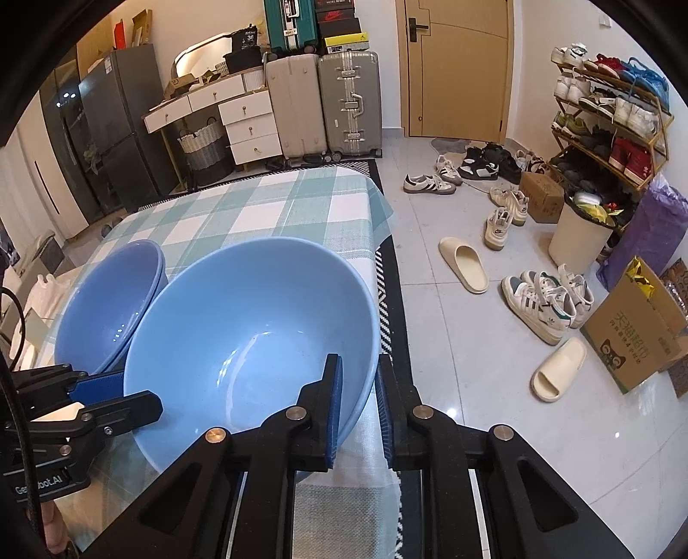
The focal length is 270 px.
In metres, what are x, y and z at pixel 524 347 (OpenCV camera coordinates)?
(0.497, 0.146, 0.659)

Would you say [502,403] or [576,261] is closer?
[502,403]

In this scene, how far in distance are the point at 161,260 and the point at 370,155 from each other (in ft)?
5.307

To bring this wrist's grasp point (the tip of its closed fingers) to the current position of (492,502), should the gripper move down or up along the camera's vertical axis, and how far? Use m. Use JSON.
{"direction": "down", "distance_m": 0.019}

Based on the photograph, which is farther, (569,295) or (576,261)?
(576,261)

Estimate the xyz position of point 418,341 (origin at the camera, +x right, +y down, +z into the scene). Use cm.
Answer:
(17.2, 12.1, 71.7)

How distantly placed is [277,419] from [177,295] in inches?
5.75

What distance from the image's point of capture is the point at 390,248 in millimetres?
955

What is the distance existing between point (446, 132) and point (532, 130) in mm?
735

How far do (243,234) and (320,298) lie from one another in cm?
23.1

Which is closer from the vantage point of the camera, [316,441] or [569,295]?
[316,441]

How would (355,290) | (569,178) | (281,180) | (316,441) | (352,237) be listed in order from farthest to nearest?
1. (569,178)
2. (281,180)
3. (352,237)
4. (355,290)
5. (316,441)

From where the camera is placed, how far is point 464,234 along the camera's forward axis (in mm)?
990

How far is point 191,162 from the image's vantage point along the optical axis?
1.443m

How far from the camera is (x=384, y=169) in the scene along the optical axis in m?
1.417

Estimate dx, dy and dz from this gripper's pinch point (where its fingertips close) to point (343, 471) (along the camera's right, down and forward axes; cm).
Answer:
(-1.1, 8.5, 2.6)

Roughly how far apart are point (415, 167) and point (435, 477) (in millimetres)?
1633

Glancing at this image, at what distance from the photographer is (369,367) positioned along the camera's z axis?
0.111 m

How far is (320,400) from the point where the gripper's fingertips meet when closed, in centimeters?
4.4

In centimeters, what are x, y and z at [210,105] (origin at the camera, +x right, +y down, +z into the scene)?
(-92.7, -121.7, 113.7)

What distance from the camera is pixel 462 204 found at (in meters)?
1.133

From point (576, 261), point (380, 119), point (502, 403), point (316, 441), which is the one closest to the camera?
point (316, 441)

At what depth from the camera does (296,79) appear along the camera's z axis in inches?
43.01

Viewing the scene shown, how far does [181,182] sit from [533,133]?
2.821 m

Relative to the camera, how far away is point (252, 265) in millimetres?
185

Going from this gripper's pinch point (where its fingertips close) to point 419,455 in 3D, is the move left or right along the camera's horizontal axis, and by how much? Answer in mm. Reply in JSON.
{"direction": "right", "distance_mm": 17}

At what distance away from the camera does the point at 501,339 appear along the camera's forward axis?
0.688 meters
